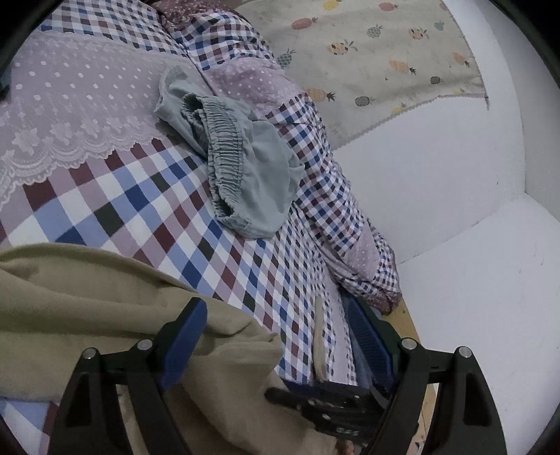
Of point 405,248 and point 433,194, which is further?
point 405,248

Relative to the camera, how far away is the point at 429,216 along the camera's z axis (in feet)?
4.315

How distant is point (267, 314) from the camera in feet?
1.114

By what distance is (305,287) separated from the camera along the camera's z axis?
1.860 ft

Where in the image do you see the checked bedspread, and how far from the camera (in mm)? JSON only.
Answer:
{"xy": [139, 209], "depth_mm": 174}

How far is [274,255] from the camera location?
1.527 ft

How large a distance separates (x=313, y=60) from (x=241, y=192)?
1.035m

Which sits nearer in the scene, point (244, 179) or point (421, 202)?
point (244, 179)

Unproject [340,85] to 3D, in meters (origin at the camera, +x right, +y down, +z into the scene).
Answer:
(0.355, -0.856, 0.912)

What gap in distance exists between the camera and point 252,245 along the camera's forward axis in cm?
39.2

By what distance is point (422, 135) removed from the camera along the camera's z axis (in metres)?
1.010

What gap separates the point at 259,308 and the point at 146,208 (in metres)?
0.222

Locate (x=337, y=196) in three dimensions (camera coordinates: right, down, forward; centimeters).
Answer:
(24.3, -17.6, 81.5)

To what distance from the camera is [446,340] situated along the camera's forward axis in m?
0.913

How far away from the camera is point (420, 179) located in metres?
1.172

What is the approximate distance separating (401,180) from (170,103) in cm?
137.8

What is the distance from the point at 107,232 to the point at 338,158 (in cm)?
124.6

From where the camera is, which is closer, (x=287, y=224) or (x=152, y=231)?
(x=152, y=231)

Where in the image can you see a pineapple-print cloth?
(378, 52)

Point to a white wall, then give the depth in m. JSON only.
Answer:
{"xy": [437, 168], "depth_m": 1.106}

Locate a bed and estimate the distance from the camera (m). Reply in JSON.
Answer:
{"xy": [116, 209], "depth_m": 0.145}
